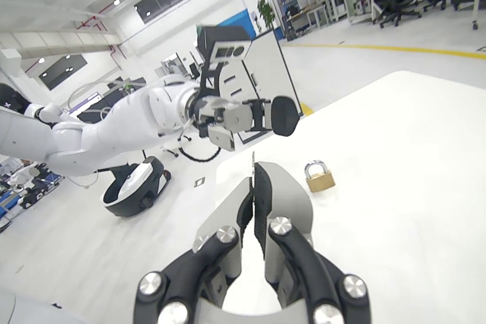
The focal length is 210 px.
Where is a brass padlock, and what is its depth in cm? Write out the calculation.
Location: (321, 181)
Endpoints: (306, 180), (330, 171)
Size in pixels = √((330 - 306)² + (180 - 171)²) = 26 px
True size ≈ 4.2 cm
Distance from the camera = focal length × true size / size in pixels = 210 × 4.2 / 26 = 33.9 cm
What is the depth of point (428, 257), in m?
0.217
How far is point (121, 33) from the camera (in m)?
5.832
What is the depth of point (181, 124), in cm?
37.3
